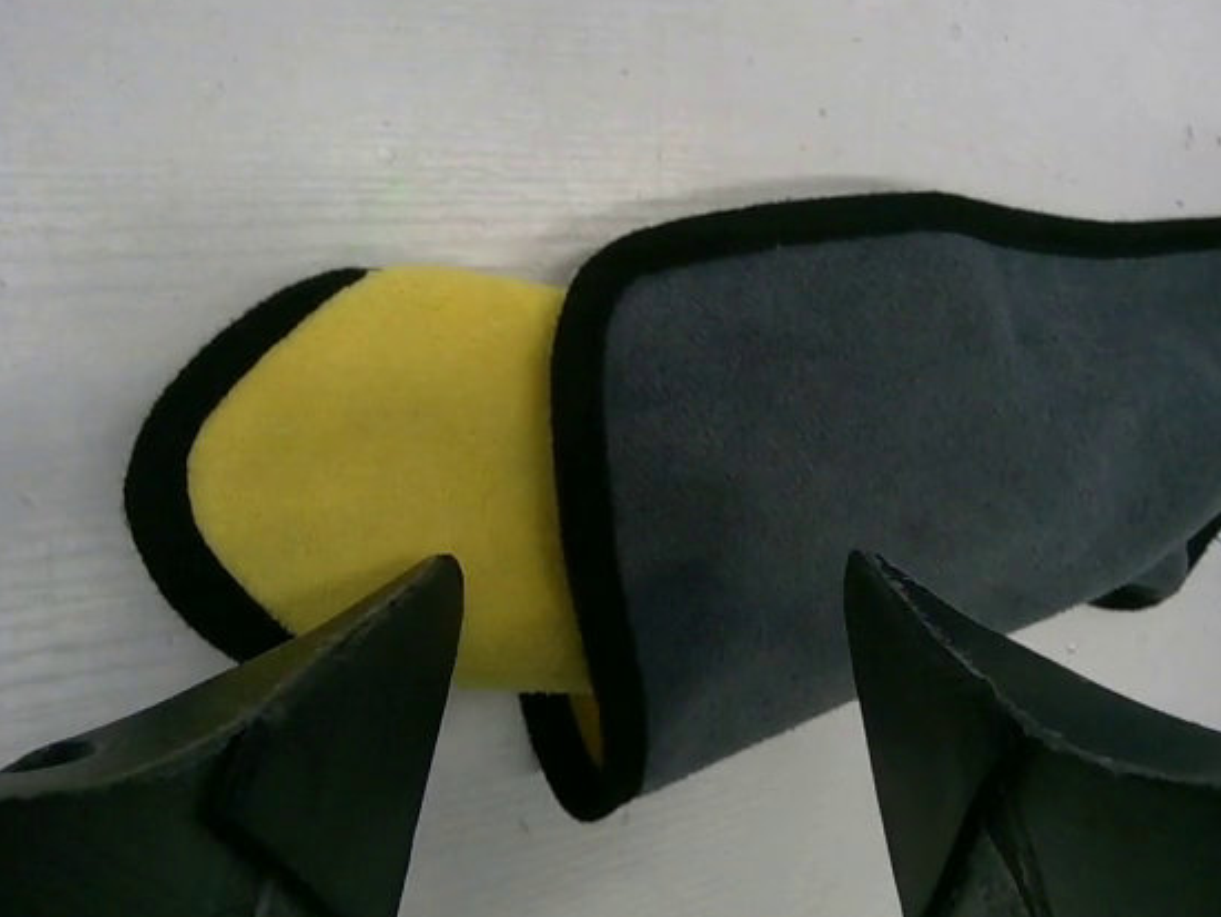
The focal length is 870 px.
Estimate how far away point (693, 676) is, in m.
0.171
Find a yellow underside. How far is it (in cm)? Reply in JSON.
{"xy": [380, 445], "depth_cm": 14.8}
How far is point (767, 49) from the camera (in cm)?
19.7
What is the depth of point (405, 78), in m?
0.162
